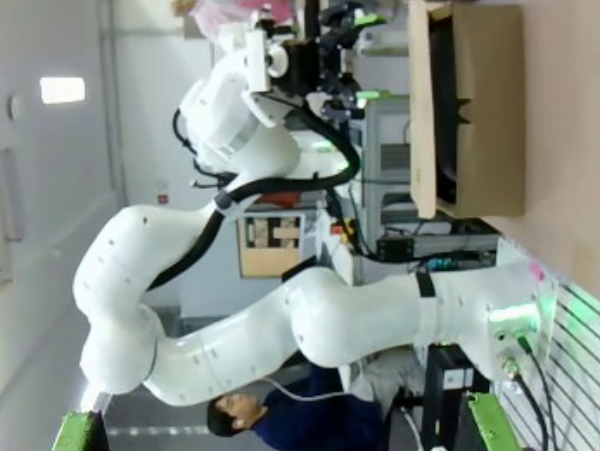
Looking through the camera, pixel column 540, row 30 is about 62.2 cm away.
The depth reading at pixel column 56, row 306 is 413.5 cm.
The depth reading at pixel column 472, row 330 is 95.1 cm.
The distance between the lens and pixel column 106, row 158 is 570.8 cm.
